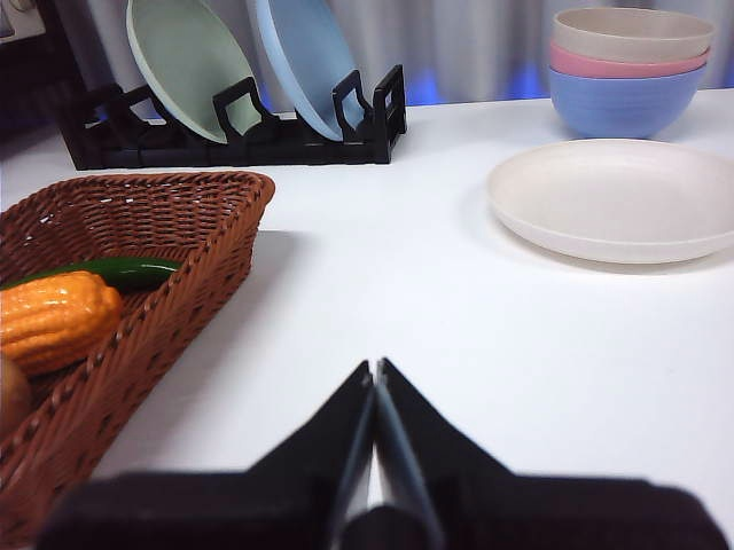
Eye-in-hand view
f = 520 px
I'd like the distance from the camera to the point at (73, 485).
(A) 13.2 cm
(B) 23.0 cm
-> (B)
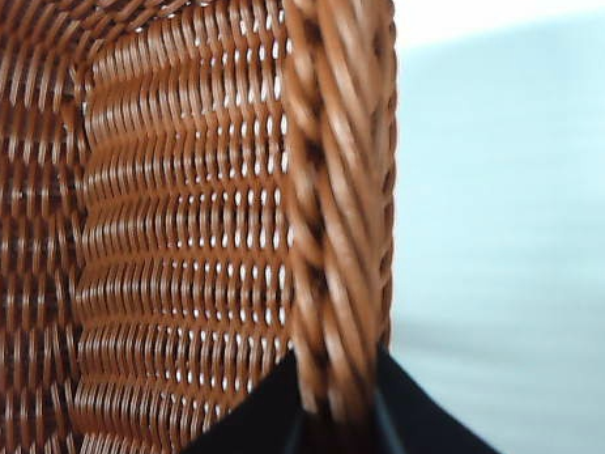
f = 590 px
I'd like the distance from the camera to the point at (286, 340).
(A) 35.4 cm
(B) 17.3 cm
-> (B)
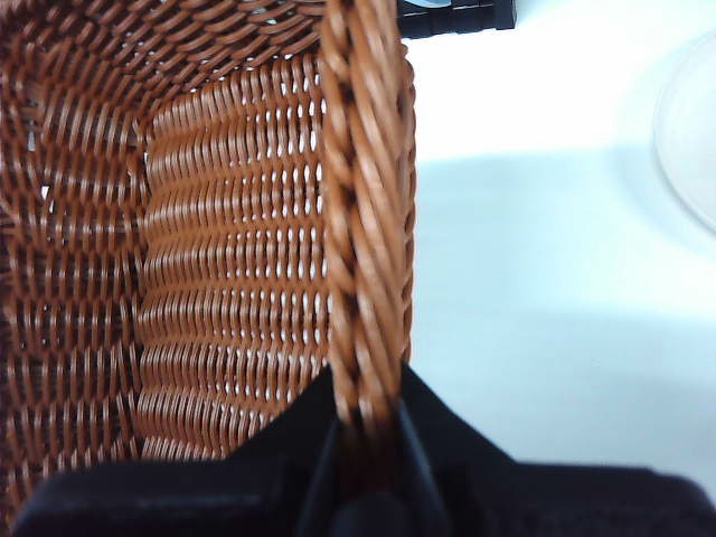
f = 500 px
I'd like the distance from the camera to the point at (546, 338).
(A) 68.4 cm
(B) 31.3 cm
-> (B)
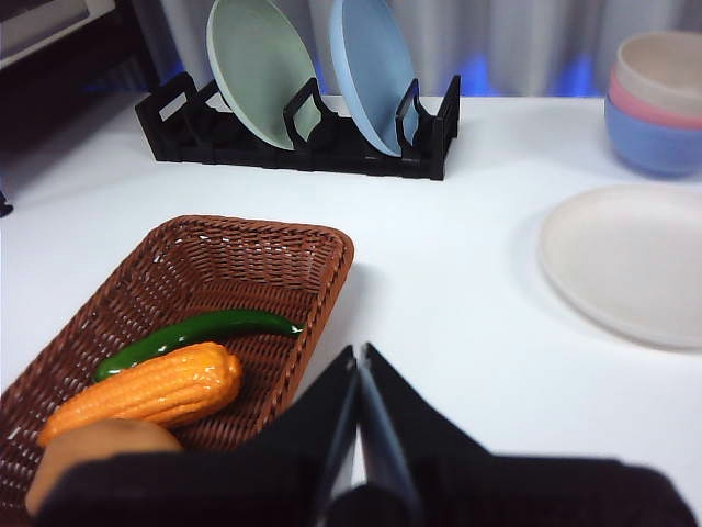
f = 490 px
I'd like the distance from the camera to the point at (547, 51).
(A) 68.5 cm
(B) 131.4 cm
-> (A)
